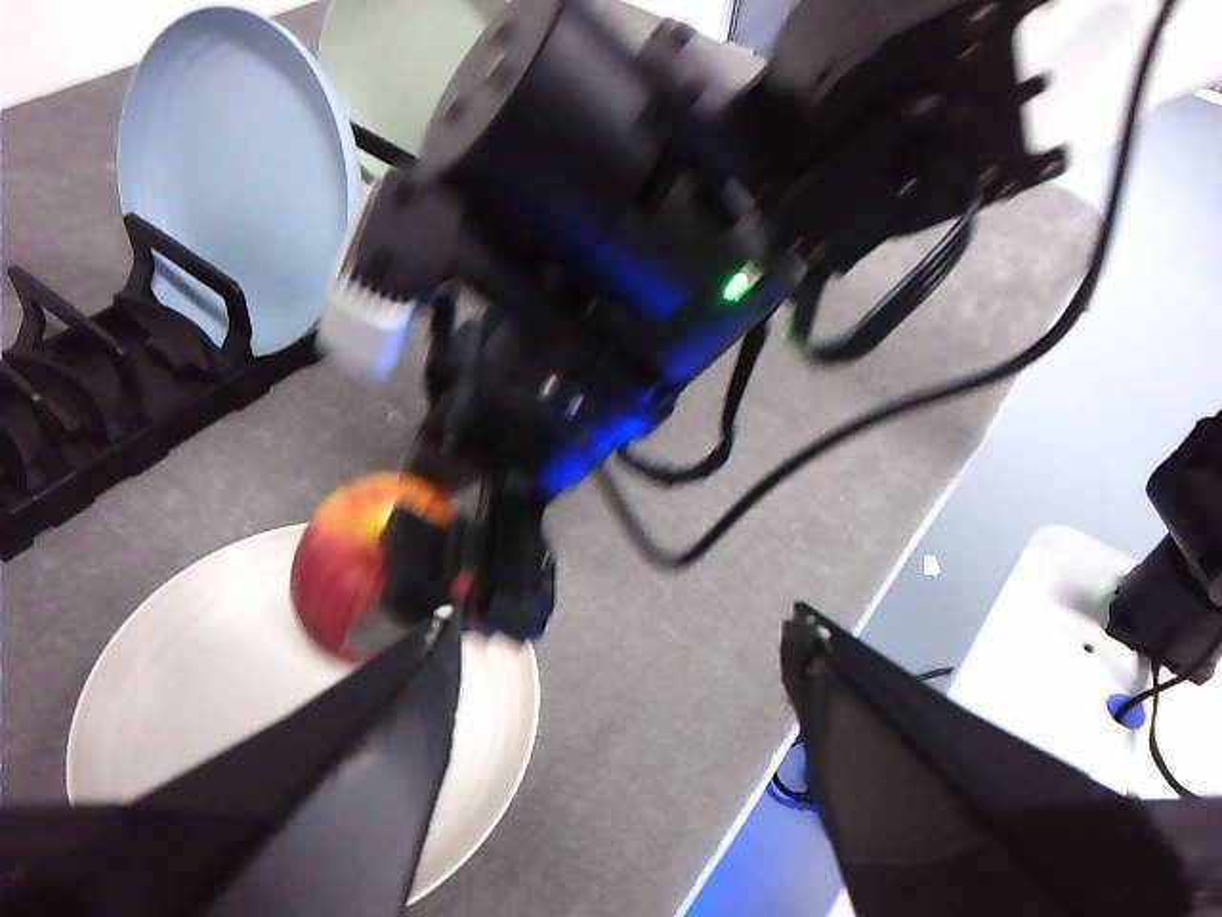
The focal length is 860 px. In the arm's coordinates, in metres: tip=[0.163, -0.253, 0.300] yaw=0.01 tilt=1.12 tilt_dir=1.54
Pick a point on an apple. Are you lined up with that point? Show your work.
Apple: at (337, 577)
Going straight down, the gripper lands: below the picture
Gap right in the picture ≈ -0.079 m
Gap up in the picture ≈ 0.087 m
Picture right, in the arm's axes = (cos(yaw), sin(yaw)) = (cos(0.01), sin(0.01)) = (1.000, 0.010)
Picture up, in the arm's axes = (-sin(yaw), cos(yaw)) = (-0.010, 1.000)
Move = gap right * picture right + gap up * picture up = -0.079 * (1.000, 0.010) + 0.087 * (-0.010, 1.000) = (-0.080, 0.086) m
Target = tip + move = (0.163, -0.253) + (-0.080, 0.086) = (0.083, -0.167) m
Distance to move = sqrt((-0.080)^2 + 0.086^2) = 0.117 m
Lined up (within 0.02 m)? 0.117 >= 0.02, so no
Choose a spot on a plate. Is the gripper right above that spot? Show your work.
Plate: at (214, 658)
Going straight down, the gripper lands: below the picture
Gap right in the picture ≈ -0.175 m
Gap up in the picture ≈ 0.150 m
Picture right, in the arm's axes = (cos(yaw), sin(yaw)) = (cos(0.01), sin(0.01)) = (1.000, 0.010)
Picture up, in the arm's axes = (-sin(yaw), cos(yaw)) = (-0.010, 1.000)
Move = gap right * picture right + gap up * picture up = -0.175 * (1.000, 0.010) + 0.150 * (-0.010, 1.000) = (-0.176, 0.148) m
Target = tip + move = (0.163, -0.253) + (-0.176, 0.148) = (-0.013, -0.105) m
Distance to move = sqrt((-0.176)^2 + 0.148^2) = 0.230 m
Lined up (within 0.02 m)? 0.230 >= 0.02, so no
